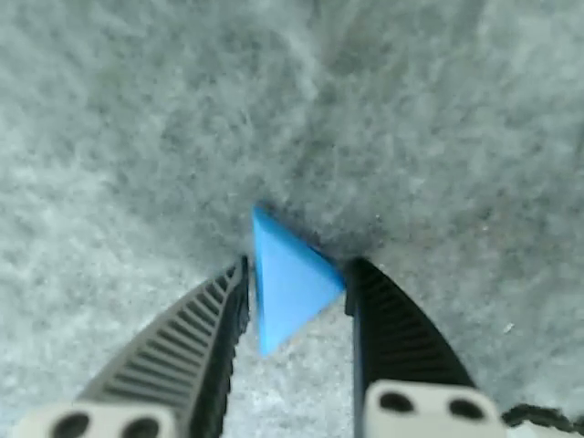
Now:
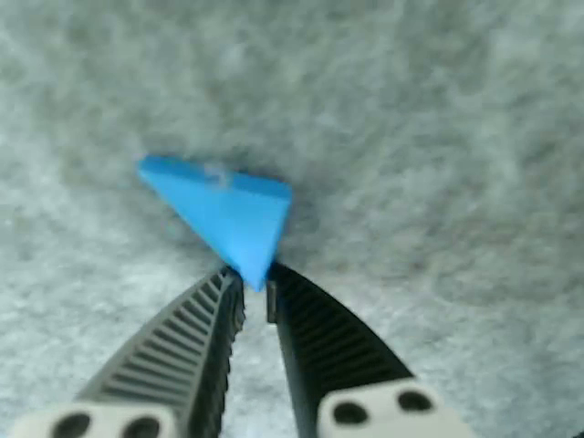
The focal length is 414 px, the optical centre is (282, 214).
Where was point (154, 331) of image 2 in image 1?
on the gripper
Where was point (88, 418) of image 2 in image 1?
on the gripper
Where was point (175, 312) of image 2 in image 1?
on the gripper
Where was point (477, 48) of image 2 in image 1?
out of view
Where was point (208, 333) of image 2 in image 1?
on the gripper
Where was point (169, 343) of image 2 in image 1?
on the gripper
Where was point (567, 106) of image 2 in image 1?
out of view
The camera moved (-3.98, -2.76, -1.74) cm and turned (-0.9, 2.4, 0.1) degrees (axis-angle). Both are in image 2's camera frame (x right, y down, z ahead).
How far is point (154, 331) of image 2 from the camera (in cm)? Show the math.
Match in image 1: it moves with the camera, so can't triangulate
Depth ≈ 9.1 cm
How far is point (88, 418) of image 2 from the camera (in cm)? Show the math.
Match in image 1: it moves with the camera, so can't triangulate
Depth ≈ 6.9 cm
